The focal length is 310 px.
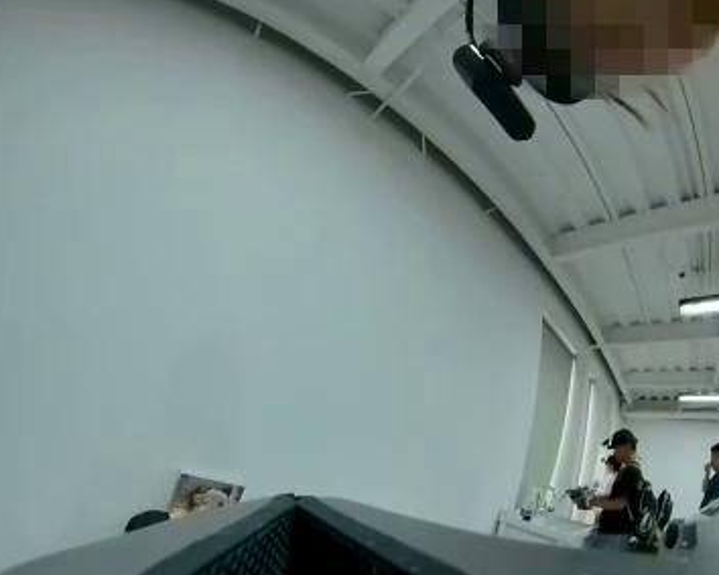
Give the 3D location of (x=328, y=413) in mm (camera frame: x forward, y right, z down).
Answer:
(1091, -109, 475)

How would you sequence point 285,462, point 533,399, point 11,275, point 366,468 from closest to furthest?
point 11,275, point 285,462, point 366,468, point 533,399

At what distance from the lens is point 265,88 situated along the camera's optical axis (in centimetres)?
129.8

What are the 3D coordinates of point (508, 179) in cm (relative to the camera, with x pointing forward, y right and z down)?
(214.5, 106.0, -77.2)

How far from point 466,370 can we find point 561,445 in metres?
2.143

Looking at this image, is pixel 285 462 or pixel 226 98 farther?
pixel 226 98

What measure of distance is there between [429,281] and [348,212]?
0.567 m

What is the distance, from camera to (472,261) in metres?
1.963

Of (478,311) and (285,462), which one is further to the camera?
(478,311)

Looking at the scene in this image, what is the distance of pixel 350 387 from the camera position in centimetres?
118.1

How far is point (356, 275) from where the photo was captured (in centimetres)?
133.4

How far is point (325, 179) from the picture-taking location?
1368 mm

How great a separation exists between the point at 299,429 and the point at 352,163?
4.059 feet

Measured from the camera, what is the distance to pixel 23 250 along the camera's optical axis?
1.913ft

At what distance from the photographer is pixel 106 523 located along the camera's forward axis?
1.738 feet

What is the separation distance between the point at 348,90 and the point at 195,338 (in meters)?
1.571

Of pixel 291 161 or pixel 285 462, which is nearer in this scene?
pixel 285 462

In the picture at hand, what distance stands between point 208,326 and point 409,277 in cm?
99.0

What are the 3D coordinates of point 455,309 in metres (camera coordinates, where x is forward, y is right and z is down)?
(1.736, 0.542, 0.116)

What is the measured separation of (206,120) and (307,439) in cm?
130.0

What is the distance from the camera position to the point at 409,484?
4.175ft

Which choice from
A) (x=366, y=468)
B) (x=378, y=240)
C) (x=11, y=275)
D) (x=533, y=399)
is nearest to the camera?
(x=11, y=275)

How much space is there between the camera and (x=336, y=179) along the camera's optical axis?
1.404 metres
